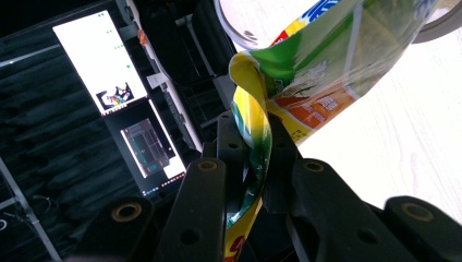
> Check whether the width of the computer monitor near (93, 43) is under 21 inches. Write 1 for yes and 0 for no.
1
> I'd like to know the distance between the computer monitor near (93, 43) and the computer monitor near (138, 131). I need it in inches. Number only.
25
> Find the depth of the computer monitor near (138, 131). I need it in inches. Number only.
65
